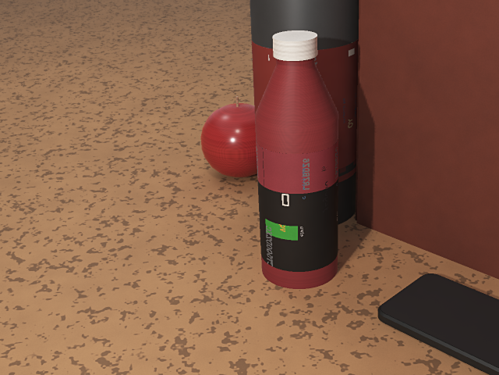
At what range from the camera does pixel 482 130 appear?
509mm

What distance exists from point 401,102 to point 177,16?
36.88 inches

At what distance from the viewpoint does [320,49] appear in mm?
556

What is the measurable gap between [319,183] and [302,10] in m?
0.13

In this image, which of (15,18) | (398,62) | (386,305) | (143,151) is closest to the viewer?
(386,305)

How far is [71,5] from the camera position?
5.121 ft

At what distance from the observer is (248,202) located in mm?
674

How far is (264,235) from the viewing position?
540 millimetres

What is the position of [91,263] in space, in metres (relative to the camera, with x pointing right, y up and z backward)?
(-0.127, -0.061, -0.588)

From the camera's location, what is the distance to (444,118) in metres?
0.53

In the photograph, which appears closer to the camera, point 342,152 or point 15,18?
point 342,152

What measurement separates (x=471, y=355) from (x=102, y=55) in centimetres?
86.8

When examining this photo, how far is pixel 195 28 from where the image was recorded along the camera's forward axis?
131.2 centimetres

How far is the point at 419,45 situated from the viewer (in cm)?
52.3

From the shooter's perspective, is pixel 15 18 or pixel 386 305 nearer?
pixel 386 305

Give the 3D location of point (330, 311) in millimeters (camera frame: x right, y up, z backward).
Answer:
(57, -87, -514)

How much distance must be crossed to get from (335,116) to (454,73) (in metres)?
0.09
